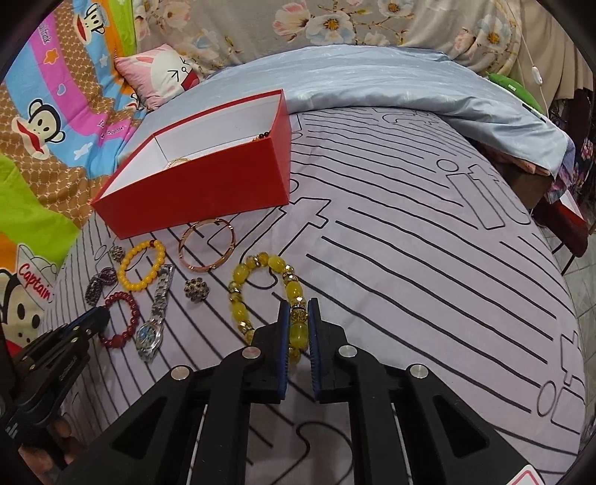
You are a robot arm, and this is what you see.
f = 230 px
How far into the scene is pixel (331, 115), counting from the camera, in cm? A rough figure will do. 32 cm
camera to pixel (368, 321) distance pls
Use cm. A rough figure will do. 13 cm
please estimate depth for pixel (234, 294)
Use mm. 157 mm
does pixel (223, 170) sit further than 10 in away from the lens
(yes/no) no
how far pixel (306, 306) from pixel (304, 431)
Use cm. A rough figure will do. 8 cm
